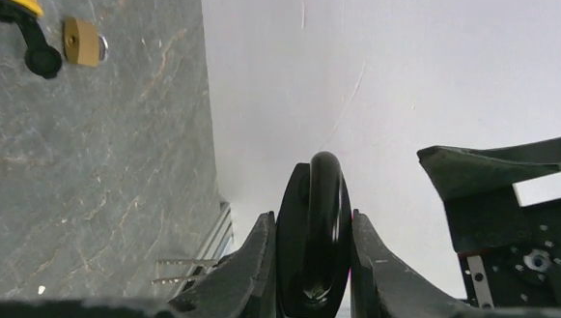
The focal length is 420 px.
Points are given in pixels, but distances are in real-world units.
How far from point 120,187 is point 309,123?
0.418 m

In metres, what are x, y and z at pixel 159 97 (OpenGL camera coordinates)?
(-0.149, 0.077, -0.543)

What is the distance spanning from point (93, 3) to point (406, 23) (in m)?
0.506

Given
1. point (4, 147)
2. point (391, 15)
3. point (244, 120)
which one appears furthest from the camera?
point (244, 120)

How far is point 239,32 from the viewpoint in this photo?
75.1 cm

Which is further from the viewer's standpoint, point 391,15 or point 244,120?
point 244,120

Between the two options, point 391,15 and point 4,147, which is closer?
point 4,147

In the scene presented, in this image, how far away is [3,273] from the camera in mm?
297

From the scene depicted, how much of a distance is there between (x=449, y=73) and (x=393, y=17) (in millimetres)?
142

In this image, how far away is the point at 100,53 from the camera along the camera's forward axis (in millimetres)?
406

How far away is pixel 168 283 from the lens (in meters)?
0.568

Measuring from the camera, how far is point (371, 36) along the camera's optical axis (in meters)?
0.727

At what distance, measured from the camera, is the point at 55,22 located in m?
0.349

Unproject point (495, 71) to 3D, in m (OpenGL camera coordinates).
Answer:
(0.385, 0.158, -0.713)

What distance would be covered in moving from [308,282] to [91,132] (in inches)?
13.20

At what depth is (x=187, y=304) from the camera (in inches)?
2.76

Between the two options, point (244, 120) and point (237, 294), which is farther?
point (244, 120)

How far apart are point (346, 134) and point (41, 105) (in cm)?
54.9

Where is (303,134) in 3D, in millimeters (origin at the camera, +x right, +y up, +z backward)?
(46, 46, -800)

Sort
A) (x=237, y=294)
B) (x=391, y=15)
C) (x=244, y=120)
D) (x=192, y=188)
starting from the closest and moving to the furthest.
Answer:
(x=237, y=294) → (x=192, y=188) → (x=391, y=15) → (x=244, y=120)

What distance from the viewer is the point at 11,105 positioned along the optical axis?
30.4 centimetres

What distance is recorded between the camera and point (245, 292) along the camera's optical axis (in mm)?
78

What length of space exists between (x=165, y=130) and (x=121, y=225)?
0.154 m
